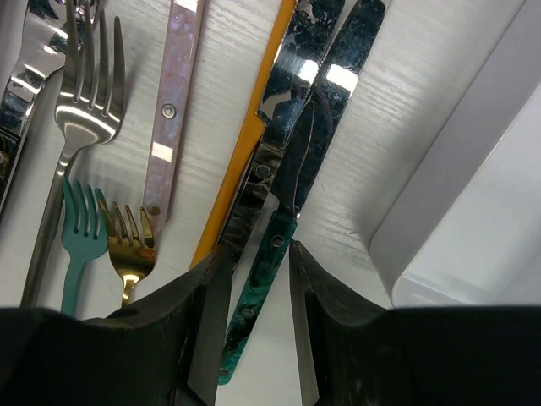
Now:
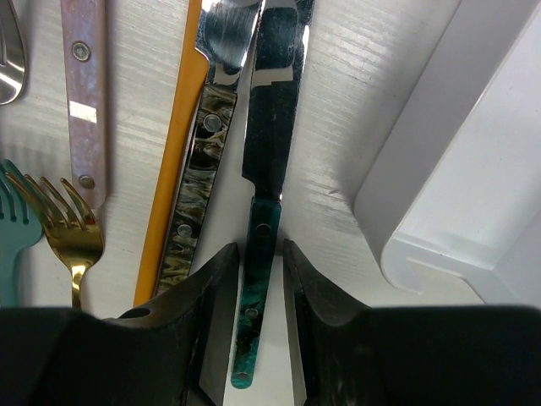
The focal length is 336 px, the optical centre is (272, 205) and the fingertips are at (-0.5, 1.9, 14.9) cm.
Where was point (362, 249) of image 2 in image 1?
[374, 283]
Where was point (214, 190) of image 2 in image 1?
[256, 225]
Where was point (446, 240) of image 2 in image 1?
[447, 282]
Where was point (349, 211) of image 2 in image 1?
[365, 249]
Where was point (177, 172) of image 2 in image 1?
[227, 208]
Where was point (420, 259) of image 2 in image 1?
[424, 295]
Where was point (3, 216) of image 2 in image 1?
[78, 232]
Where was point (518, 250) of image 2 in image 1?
[509, 295]
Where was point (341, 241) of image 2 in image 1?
[357, 275]
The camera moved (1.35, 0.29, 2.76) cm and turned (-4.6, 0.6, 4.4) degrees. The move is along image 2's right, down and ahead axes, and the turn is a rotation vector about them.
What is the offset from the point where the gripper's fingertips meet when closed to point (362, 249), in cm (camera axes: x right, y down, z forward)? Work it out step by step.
In image 1: (374, 283)
Lens distortion: small, but there's too little parallax to triangulate reliably
Depth by eye ~ 15.2 cm
Right of the camera = (x - centre x) * depth / focal length = (362 - 272) * 15.2 / 336 = 4.1 cm
Down from the camera = (y - centre y) * depth / focal length = (249 - 205) * 15.2 / 336 = 2.0 cm
Offset = (right, down, depth) - fingertips = (4.1, 2.0, 15.2) - (-0.5, 1.9, 14.9) = (4.6, 0.1, 0.3) cm
Is that point where the fingertips would close? maybe
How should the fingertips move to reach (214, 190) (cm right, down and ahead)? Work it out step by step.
In image 1: (256, 225)
Lens distortion: small
With the camera's turn undone = (256, 225) rotated by (4.6, -0.6, -4.4) degrees = (253, 199)
Shift in x = 253 - 214 = 39 px
Pixels from centre = 253 - 272 = -19 px
Depth = (focal length * move right - pixels from centre * move ahead) / shift = (336 * 1.35 - (-19) * 2.76) / 39 = (453.6 - (-52.44)) / 39 = 506.04 / 39 = 13.0 cm
Right of the camera = (x - centre x) * depth / focal length = (214 - 272) * 13.0 / 336 = -2.2 cm
Down from the camera = (y - centre y) * depth / focal length = (190 - 205) * 13.0 / 336 = -0.6 cm
Offset = (right, down, depth) - fingertips = (-2.2, -0.6, 13.0) - (-0.5, 1.9, 14.9) = (-1.7, -2.5, -1.9) cm
Is that point where the fingertips would close? no
